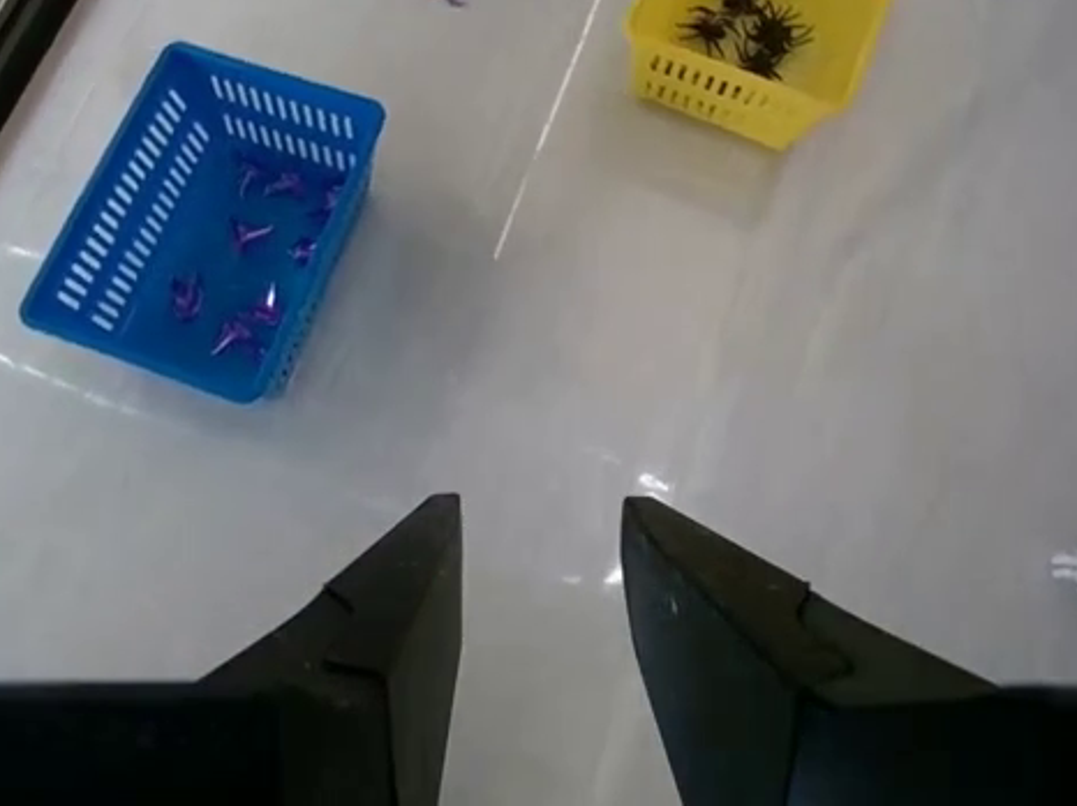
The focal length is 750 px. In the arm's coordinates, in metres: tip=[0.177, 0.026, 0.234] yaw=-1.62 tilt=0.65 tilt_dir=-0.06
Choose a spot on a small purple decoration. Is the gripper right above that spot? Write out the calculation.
Small purple decoration: pixel (246, 232)
Where the gripper would land: (498, 597)
Offset right in the image ≈ -0.128 m
Offset up in the image ≈ 0.184 m
Image right, in the arm's axes = (cos(yaw), sin(yaw)) = (cos(-1.62), sin(-1.62)) = (-0.049, -0.999)
Image up, in the arm's axes = (-sin(yaw), cos(yaw)) = (0.999, -0.049)
Move = offset right × image right + offset up × image up = -0.128 × (-0.049, -0.999) + 0.184 × (0.999, -0.049) = (0.190, 0.119) m
Goal = tip + move = (0.177, 0.026) + (0.190, 0.119) = (0.367, 0.145) m
Length of the move = √(0.190² + 0.119²) = 0.224 m
Lined up (within 0.02 m)? 0.224 ≥ 0.02, so no
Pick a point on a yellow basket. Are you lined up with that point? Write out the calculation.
Yellow basket: pixel (763, 109)
Where the gripper would land: (498, 597)
Offset right in the image ≈ 0.134 m
Offset up in the image ≈ 0.231 m
Image right, in the arm's axes = (cos(yaw), sin(yaw)) = (cos(-1.62), sin(-1.62)) = (-0.049, -0.999)
Image up, in the arm's axes = (-sin(yaw), cos(yaw)) = (0.999, -0.049)
Move = offset right × image right + offset up × image up = 0.134 × (-0.049, -0.999) + 0.231 × (0.999, -0.049) = (0.224, -0.145) m
Goal = tip + move = (0.177, 0.026) + (0.224, -0.145) = (0.401, -0.119) m
Length of the move = √(0.224² + (-0.145)²) = 0.267 m
Lined up (within 0.02 m)? 0.267 ≥ 0.02, so no
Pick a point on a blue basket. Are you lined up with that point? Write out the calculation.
Blue basket: pixel (225, 116)
Where the gripper would land: (498, 597)
Offset right in the image ≈ -0.138 m
Offset up in the image ≈ 0.241 m
Image right, in the arm's axes = (cos(yaw), sin(yaw)) = (cos(-1.62), sin(-1.62)) = (-0.049, -0.999)
Image up, in the arm's axes = (-sin(yaw), cos(yaw)) = (0.999, -0.049)
Move = offset right × image right + offset up × image up = -0.138 × (-0.049, -0.999) + 0.241 × (0.999, -0.049) = (0.248, 0.126) m
Goal = tip + move = (0.177, 0.026) + (0.248, 0.126) = (0.425, 0.152) m
Length of the move = √(0.248² + 0.126²) = 0.278 m
Lined up (within 0.02 m)? 0.278 ≥ 0.02, so no
